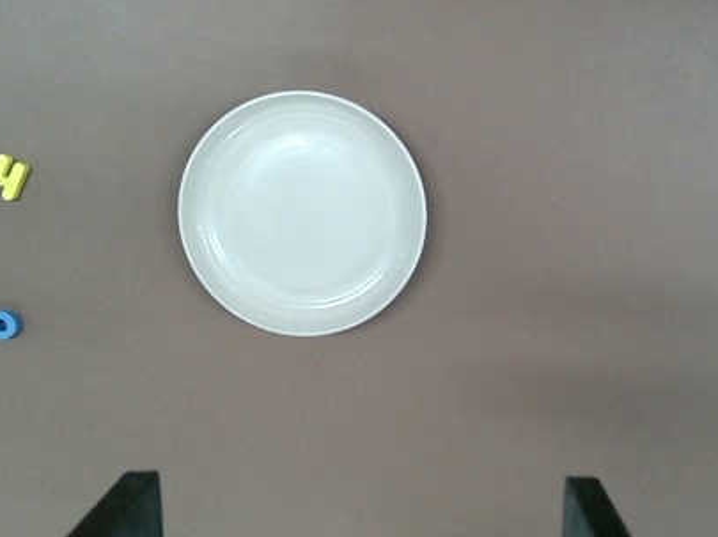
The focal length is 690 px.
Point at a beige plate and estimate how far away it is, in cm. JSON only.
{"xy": [300, 213], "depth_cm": 57.0}
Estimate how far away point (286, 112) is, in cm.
54.7
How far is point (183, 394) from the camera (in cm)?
60.2
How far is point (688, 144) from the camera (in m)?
0.571
